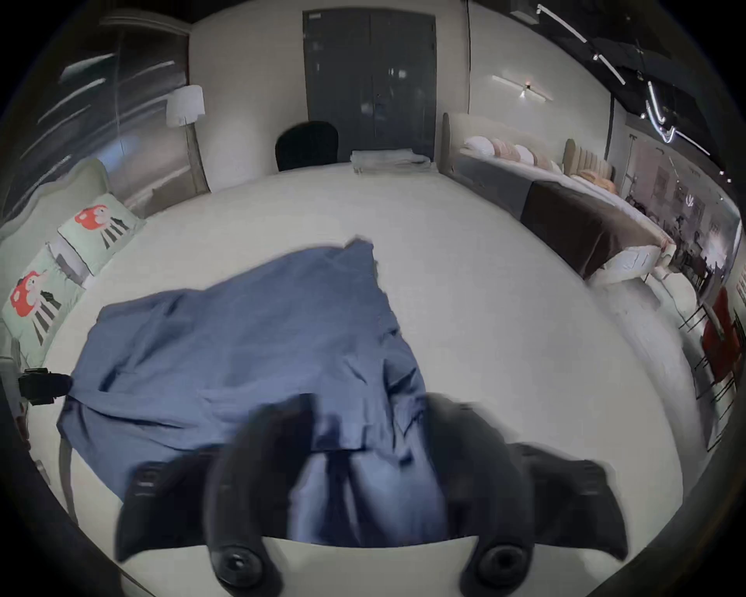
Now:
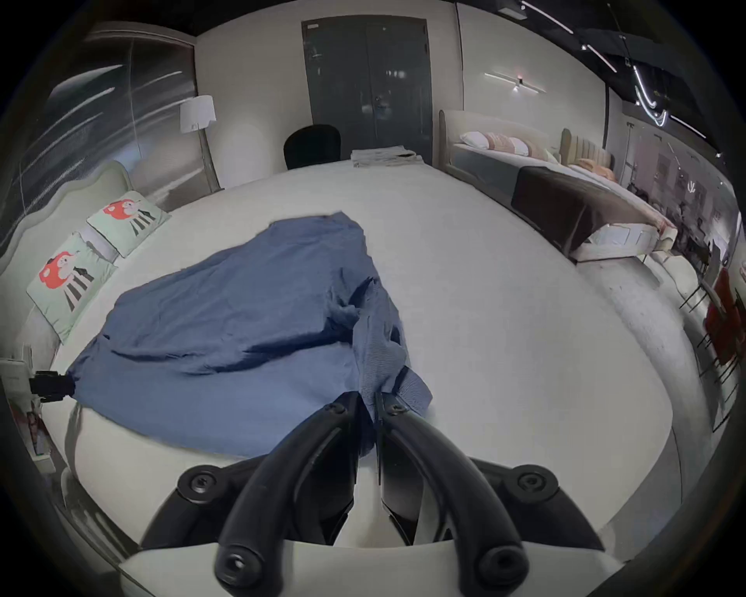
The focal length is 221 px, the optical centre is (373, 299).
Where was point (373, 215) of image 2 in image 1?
[394, 265]
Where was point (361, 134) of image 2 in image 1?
[360, 133]
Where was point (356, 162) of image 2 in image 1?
[357, 166]
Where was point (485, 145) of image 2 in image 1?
[490, 151]
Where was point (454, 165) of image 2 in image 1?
[457, 172]
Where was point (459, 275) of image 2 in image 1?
[536, 408]
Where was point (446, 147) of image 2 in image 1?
[449, 151]
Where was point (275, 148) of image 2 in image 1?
[267, 145]
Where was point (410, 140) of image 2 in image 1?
[411, 142]
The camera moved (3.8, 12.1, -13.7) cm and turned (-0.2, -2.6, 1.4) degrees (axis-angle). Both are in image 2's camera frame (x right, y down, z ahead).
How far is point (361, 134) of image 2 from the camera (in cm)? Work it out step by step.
Match in image 1: (360, 133)
Lens distortion: too large to triangulate
Estimated depth ~ 213.4 cm
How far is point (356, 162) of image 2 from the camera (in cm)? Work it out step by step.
Match in image 1: (357, 166)
Lens distortion: too large to triangulate
Estimated depth ~ 84.0 cm
